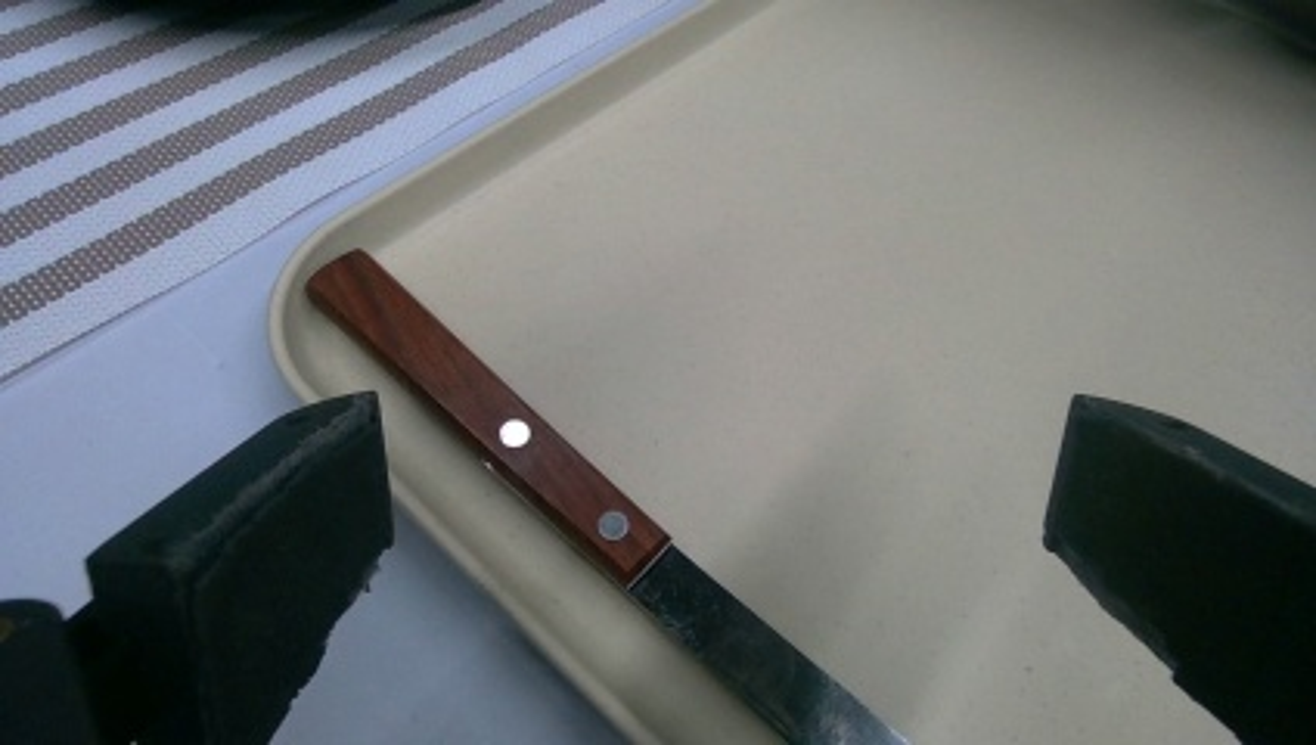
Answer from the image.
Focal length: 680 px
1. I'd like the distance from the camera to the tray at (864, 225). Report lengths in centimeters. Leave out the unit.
19.3
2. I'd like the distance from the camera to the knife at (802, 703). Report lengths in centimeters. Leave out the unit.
12.2
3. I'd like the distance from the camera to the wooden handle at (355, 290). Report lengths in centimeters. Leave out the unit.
15.1
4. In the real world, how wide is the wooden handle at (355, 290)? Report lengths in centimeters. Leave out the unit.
1.3
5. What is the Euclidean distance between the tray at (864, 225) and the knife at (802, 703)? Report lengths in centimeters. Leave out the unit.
12.9
